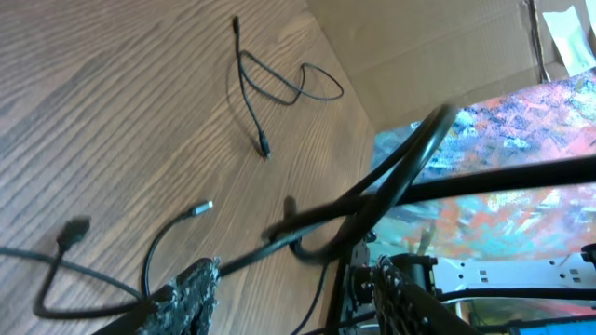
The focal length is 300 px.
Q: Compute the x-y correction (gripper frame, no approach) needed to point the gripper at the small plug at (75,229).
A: left: 0.184 meters, then down: 0.082 meters
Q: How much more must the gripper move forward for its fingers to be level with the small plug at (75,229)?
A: 0.129 meters
